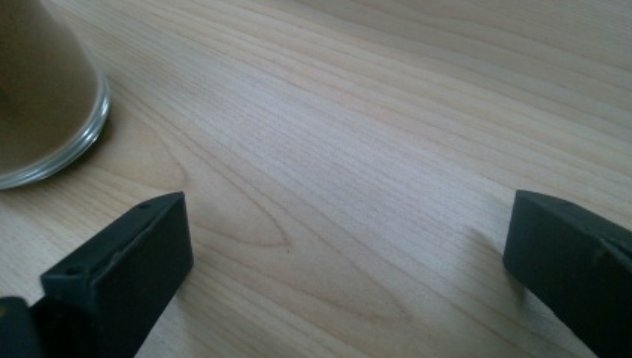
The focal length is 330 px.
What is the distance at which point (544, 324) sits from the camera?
0.098 metres

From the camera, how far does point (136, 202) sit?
11.6 cm

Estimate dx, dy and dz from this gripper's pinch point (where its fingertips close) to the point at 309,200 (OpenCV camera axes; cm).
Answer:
(-1.1, 0.1, 0.3)

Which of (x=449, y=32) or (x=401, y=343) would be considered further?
(x=449, y=32)

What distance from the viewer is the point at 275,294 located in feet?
0.333

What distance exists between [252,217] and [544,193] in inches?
4.18

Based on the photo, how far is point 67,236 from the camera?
0.361 ft

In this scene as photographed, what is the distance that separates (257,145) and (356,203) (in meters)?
0.044

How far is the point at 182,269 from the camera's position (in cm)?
8.2

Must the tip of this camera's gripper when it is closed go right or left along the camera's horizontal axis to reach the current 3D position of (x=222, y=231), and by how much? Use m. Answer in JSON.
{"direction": "left", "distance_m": 0.040}

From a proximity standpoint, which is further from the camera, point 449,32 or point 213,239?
point 449,32

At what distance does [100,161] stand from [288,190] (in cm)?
7.3

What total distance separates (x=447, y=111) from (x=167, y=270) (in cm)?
11.7

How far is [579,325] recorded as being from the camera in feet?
0.219

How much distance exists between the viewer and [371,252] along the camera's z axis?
0.107 metres

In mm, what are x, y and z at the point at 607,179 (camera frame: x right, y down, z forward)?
(109, 0, 120)

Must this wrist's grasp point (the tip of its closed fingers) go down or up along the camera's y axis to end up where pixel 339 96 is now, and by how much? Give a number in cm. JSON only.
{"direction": "up", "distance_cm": 4.1}

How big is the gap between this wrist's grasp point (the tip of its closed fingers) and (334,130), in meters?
0.030

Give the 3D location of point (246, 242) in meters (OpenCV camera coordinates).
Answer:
(-0.023, 0.021, 0.109)

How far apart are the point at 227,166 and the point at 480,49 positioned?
0.125 metres

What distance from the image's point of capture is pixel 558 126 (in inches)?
5.14

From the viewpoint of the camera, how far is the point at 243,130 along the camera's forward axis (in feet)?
0.418

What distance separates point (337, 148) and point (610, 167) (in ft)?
0.340

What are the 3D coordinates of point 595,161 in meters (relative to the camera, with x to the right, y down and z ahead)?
(0.107, -0.006, 0.123)
